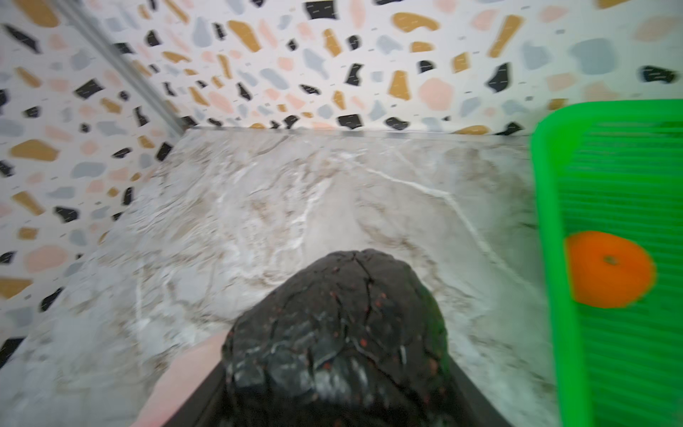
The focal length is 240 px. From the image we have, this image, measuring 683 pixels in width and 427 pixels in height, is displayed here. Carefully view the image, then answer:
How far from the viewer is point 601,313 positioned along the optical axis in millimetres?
254

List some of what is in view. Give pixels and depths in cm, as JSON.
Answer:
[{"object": "basket tangerine", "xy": [609, 269], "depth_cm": 22.9}, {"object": "avocado", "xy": [340, 325], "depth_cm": 6.2}]

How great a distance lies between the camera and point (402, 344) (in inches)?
2.38

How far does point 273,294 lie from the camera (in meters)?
0.074

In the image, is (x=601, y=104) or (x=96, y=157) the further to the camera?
(x=96, y=157)

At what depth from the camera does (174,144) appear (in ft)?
2.313

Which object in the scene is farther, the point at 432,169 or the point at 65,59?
the point at 65,59

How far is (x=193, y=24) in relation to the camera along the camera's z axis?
0.443 metres

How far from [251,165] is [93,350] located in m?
0.399

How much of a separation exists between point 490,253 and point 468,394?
309 mm

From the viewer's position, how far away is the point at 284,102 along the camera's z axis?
0.527 meters

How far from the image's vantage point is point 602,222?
0.296m

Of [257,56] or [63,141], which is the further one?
[63,141]

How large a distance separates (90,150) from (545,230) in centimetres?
83.7

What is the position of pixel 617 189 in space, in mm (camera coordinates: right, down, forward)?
(367, -28, 310)

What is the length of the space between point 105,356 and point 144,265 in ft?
0.465

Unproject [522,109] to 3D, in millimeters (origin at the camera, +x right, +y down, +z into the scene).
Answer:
(300, -155, 383)

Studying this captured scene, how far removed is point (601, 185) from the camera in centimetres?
31.6
